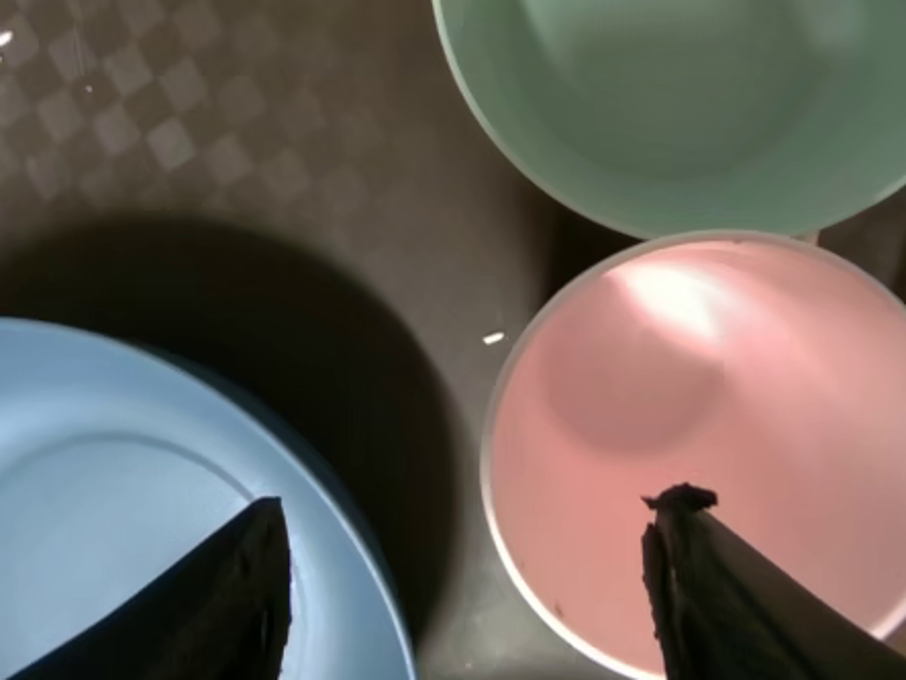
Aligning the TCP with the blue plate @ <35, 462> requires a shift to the left.
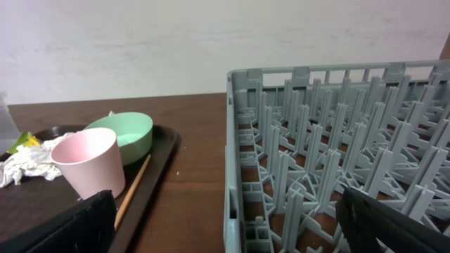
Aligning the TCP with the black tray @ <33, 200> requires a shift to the left.
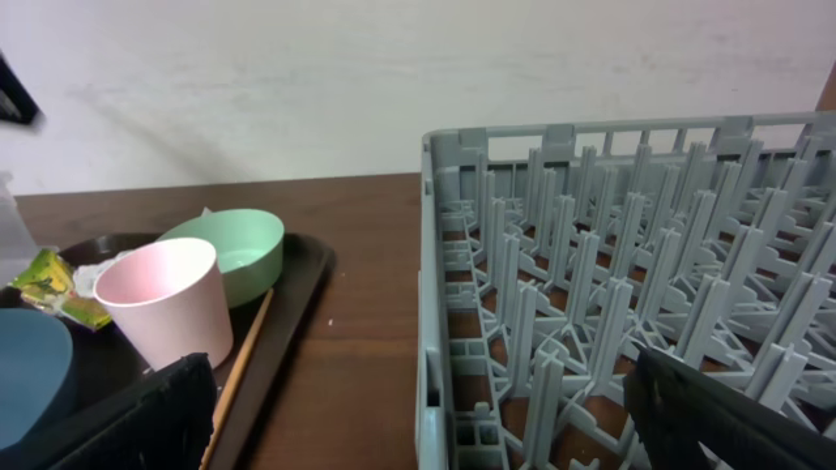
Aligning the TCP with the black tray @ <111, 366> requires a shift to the left.
